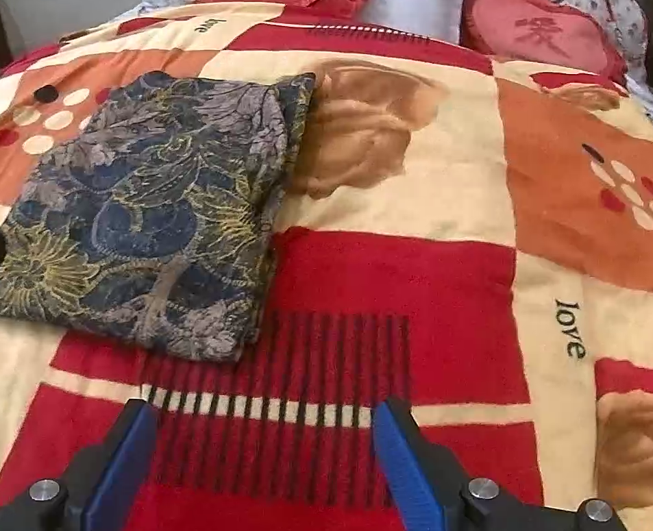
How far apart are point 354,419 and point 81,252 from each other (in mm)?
206

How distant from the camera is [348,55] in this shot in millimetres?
417

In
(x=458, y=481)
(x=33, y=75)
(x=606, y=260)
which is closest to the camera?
(x=458, y=481)

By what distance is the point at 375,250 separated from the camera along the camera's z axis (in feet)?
0.931

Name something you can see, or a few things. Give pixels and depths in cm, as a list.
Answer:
- garment (164, 207): 25.9 cm

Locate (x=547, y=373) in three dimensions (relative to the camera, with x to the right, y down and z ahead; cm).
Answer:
(14.6, 6.6, 24.2)

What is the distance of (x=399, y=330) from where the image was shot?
244mm

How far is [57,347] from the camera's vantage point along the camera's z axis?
0.223 m

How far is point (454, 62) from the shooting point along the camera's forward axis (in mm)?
442

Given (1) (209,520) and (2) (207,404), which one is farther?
(2) (207,404)

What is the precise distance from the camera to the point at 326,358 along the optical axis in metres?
0.230

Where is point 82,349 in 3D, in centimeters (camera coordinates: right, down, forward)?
(-14.8, 5.0, 22.3)

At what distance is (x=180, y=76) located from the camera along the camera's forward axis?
15.75 inches

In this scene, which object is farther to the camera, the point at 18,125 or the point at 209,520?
the point at 18,125

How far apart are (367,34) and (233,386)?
0.475 m

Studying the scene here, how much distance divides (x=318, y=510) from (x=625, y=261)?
0.342 m

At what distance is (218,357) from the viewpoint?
217mm

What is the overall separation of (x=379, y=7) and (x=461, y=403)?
2.611ft
